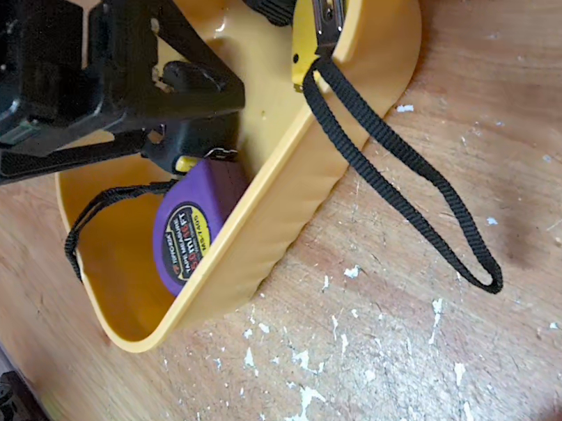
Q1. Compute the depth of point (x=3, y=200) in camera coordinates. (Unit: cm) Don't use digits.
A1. Sixty-two centimetres

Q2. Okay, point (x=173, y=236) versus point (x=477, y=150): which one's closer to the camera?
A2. Point (x=477, y=150)

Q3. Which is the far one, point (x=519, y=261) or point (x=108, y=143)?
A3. Point (x=108, y=143)

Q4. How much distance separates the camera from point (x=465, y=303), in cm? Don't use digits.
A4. Twenty centimetres

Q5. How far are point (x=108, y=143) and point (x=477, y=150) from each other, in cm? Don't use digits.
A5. Nineteen centimetres

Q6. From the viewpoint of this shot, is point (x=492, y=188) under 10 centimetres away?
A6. No

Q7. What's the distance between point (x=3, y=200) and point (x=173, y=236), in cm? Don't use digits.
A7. Forty-one centimetres

